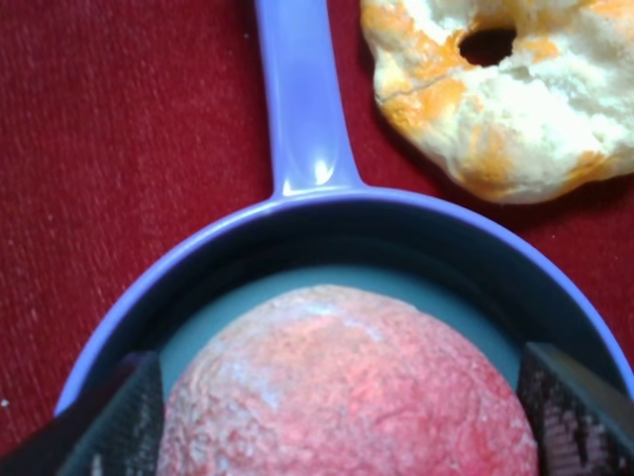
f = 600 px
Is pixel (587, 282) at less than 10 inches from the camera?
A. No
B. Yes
B. Yes
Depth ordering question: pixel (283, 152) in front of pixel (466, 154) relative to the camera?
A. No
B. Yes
B. Yes
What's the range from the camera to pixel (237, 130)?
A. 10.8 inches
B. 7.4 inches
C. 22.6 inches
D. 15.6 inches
B. 7.4 inches
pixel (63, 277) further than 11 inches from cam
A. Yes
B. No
B. No
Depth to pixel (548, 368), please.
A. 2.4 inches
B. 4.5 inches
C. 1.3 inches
B. 4.5 inches
